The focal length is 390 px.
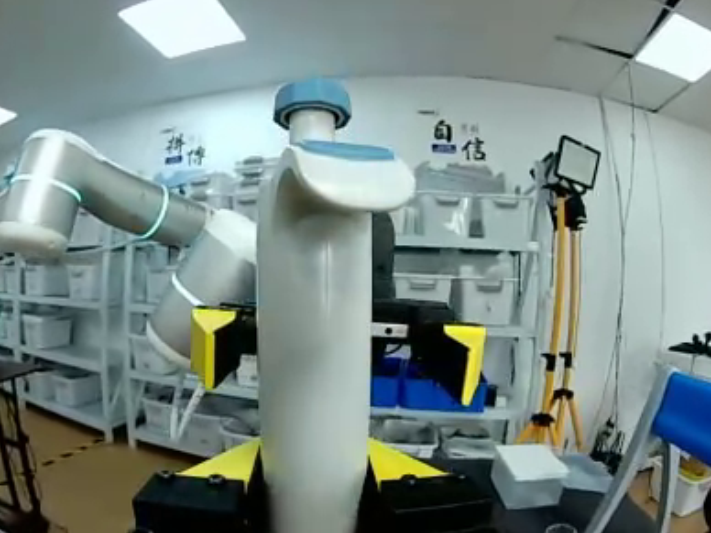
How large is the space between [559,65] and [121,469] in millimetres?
3721

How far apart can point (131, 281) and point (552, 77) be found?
3.150 meters

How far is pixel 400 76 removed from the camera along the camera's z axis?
2523 millimetres

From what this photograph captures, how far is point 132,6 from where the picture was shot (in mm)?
1518

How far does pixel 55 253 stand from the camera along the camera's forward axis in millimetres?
429

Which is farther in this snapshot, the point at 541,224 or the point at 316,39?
the point at 316,39

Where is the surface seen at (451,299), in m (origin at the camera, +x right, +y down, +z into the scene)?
(0.467, 0.153, 1.829)

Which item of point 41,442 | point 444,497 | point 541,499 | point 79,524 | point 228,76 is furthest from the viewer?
point 228,76

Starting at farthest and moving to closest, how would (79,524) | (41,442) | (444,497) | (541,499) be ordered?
1. (41,442)
2. (79,524)
3. (541,499)
4. (444,497)

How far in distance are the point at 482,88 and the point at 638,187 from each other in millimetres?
1351

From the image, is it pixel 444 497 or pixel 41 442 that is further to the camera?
pixel 41 442

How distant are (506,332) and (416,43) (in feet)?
5.832

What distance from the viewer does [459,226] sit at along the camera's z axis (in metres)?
1.901

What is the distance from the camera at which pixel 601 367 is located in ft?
7.116

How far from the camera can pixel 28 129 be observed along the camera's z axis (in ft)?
8.802

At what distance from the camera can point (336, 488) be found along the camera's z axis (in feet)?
0.234

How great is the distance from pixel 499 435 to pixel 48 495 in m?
2.586

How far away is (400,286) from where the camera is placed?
1.786 metres

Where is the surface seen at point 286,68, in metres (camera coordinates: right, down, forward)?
(-0.450, -1.416, 2.464)

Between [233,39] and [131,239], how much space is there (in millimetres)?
1409

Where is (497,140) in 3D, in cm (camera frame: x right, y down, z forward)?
(96.6, -86.0, 239.6)

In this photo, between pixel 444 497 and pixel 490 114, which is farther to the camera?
pixel 490 114

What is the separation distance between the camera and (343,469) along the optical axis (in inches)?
2.85
